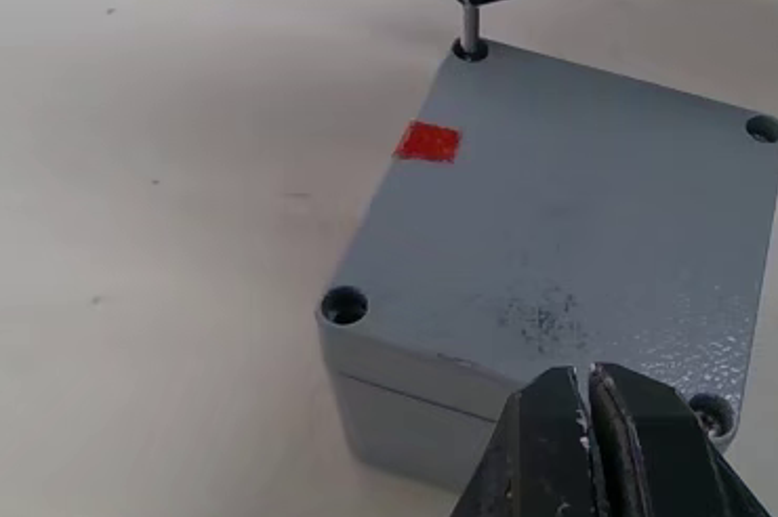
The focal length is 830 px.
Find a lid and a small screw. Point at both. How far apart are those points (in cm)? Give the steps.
Lid: pixel (566, 234), depth ≈ 14.7 cm
Small screw: pixel (467, 28), depth ≈ 16.7 cm
Difference in the image plane ≈ 4.7 cm
Depth difference = 16.7 - 14.7 = 2.0 cm
Distance = √(difference in the image plane² + depth difference²) = √(4.7² + 2.0²) = 5.1 cm
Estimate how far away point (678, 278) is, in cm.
14.4
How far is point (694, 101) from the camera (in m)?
0.167
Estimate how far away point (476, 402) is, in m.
0.141
